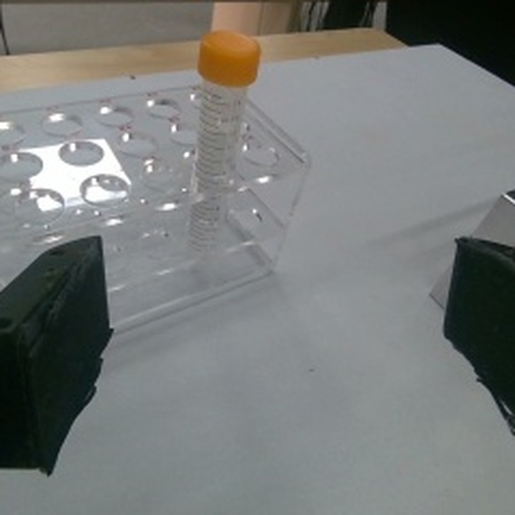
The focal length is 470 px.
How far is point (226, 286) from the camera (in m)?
0.240
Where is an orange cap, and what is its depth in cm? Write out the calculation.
Position in the image: (230, 50)
Endpoints: (201, 54), (258, 63)
Span in pixels = √((258 - 201)² + (63 - 54)²) = 58 px
Physical span ≈ 1.9 cm
Depth = focal length · physical span / span in pixels = 470 · 1.9 / 58 = 15.4 cm
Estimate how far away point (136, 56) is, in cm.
45.0
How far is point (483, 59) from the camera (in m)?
1.130
